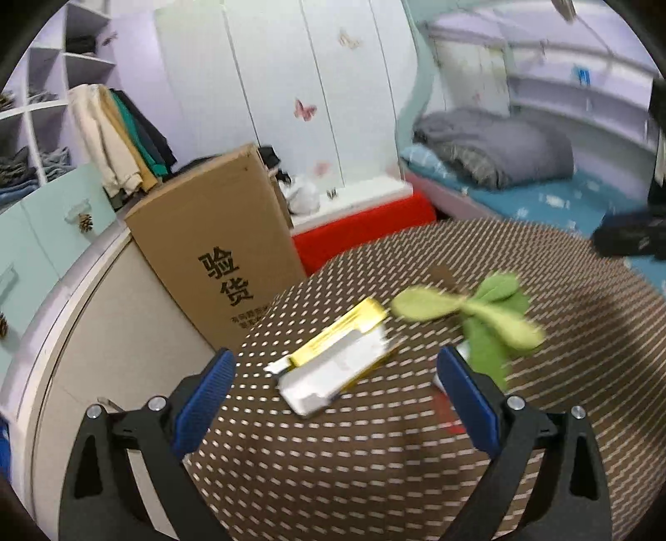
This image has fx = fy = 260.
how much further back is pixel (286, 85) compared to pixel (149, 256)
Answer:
39.8 centimetres.
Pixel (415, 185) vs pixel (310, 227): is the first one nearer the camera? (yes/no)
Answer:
No.
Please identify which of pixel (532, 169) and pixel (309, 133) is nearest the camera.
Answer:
Pixel (532, 169).
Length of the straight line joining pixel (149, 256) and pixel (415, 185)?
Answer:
138.0 centimetres.
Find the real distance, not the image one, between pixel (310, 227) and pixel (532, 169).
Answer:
114.6 centimetres.
